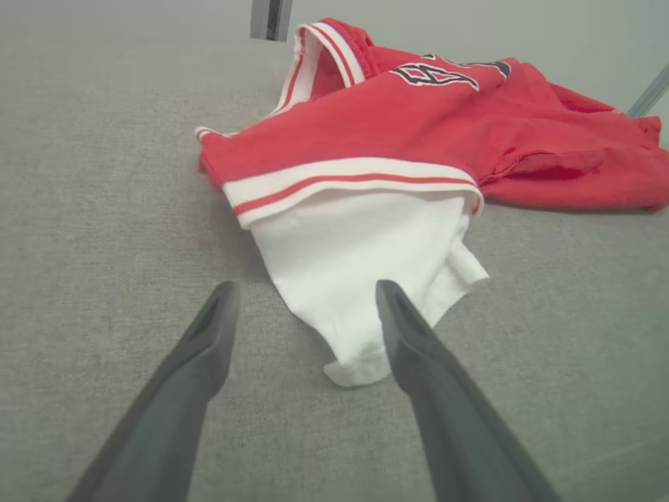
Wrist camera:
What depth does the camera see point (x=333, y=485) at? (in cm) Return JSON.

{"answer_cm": 11.9}

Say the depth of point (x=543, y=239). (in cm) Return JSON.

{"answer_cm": 22.9}

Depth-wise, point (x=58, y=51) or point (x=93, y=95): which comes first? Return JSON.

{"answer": "point (x=93, y=95)"}

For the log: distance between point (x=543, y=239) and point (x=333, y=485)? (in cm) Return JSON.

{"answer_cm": 19.8}

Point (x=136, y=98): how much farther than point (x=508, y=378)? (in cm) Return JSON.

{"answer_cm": 6.2}

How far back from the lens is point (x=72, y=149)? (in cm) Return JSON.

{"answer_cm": 17.8}

